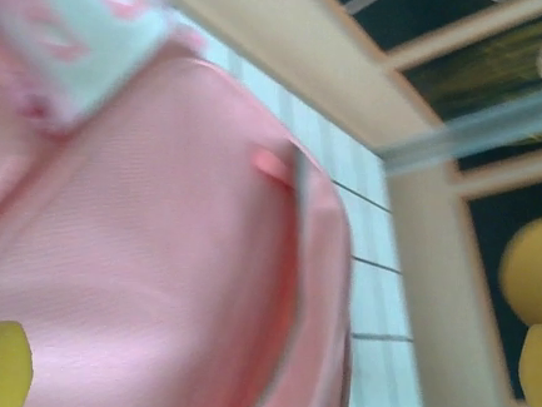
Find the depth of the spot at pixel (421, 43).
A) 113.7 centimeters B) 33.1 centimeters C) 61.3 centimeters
C
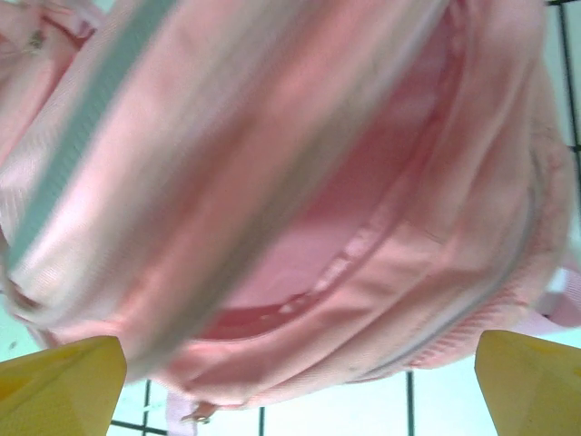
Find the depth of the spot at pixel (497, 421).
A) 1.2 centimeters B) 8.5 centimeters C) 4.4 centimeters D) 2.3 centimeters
B
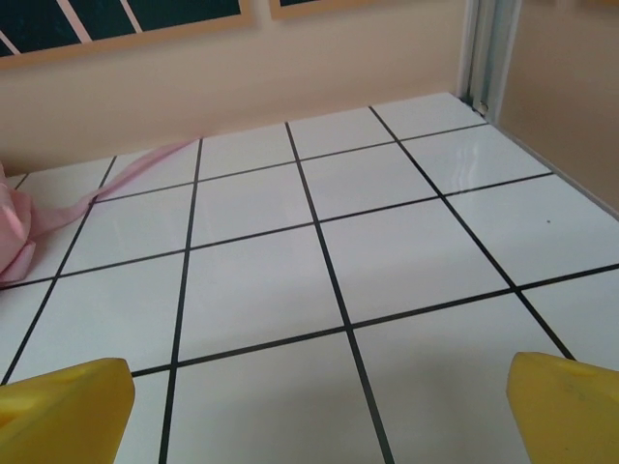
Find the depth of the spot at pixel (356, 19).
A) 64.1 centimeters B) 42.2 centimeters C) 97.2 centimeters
B
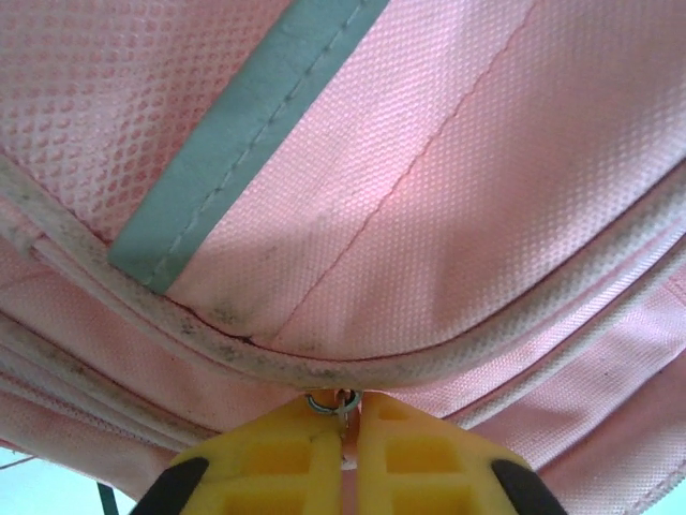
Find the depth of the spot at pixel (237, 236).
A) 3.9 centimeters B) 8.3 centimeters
B
